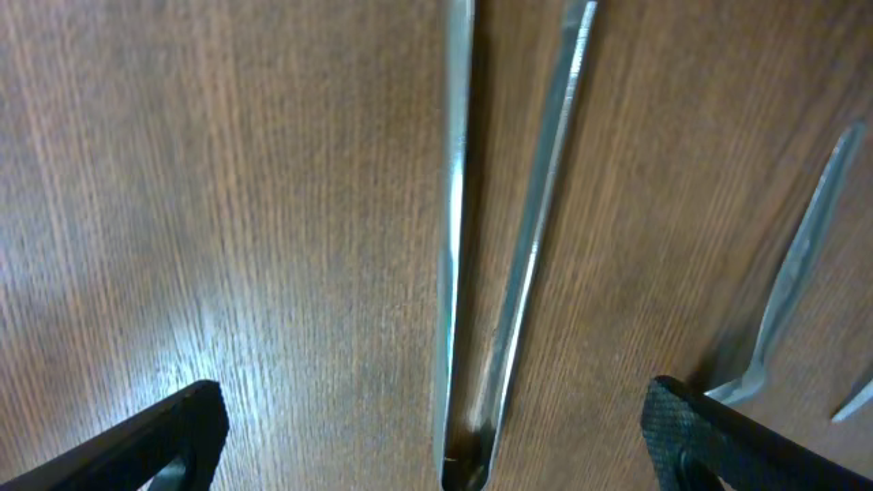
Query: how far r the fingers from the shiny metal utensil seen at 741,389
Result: 0.163 meters
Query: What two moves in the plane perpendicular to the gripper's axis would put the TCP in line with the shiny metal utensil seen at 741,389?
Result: right 0.131 meters, down 0.066 meters
